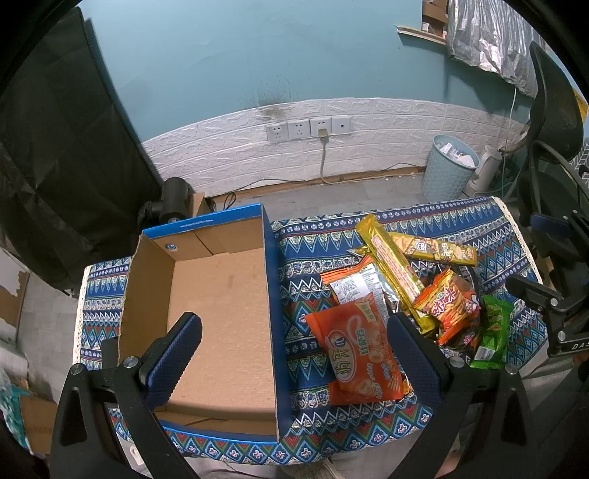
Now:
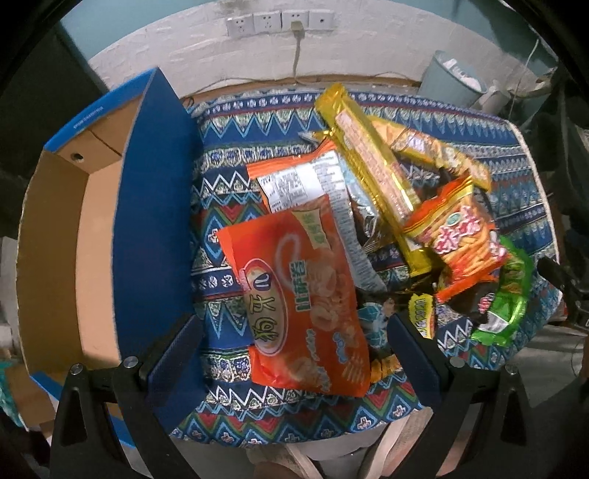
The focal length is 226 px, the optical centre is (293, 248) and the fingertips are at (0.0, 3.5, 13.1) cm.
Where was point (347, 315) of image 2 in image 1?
[387, 355]
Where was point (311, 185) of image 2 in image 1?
[362, 287]
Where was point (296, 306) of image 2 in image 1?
[360, 352]
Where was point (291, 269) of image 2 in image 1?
[356, 333]
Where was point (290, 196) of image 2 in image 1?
[350, 294]
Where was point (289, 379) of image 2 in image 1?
[358, 393]
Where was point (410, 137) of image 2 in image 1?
[417, 243]
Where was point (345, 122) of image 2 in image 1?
[377, 243]
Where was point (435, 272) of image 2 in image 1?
[436, 328]
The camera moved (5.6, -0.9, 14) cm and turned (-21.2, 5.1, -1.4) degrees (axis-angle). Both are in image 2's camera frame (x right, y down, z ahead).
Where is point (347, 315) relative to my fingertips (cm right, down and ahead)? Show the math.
Match in image 1: (387, 355)
Lens distortion: too large to triangulate
Depth ≈ 14.6 cm
Right of the camera ≈ 3.7 cm
Down from the camera ≈ 4.6 cm
From the fingertips = (right, down, depth) − fingertips = (3.7, 4.6, 14.6) − (0.0, 3.5, 13.1) = (3.7, 1.1, 1.5) cm
Is that point where the fingertips would close? maybe
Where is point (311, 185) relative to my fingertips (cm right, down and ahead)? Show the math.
Match in image 1: (362, 287)
Lens distortion: too large to triangulate
Depth ≈ 18.0 cm
Right of the camera = (x − centre x) × depth ÷ focal length = (311 − 293) × 18.0 ÷ 226 = 1.4 cm
Down from the camera = (y − centre y) × depth ÷ focal length = (185 − 248) × 18.0 ÷ 226 = -5.0 cm
From the fingertips = (right, down, depth) − fingertips = (1.4, -5.0, 18.0) − (0.0, 3.5, 13.1) = (1.4, -8.5, 4.9) cm
Is that point where the fingertips would close? no
